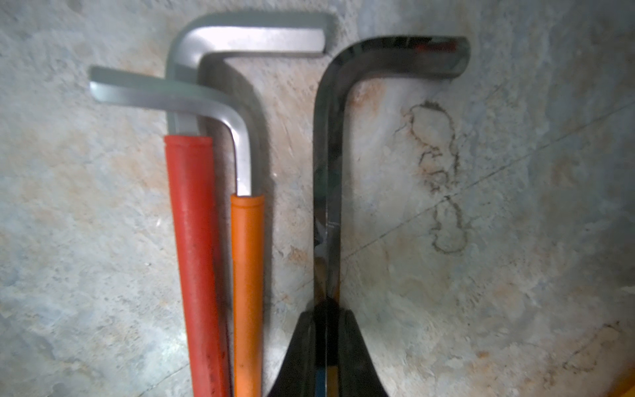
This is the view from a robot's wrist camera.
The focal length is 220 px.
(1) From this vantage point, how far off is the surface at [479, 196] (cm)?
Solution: Around 8.5 cm.
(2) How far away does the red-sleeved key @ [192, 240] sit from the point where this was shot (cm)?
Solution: Around 7.5 cm.
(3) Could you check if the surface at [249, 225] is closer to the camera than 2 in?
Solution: No.
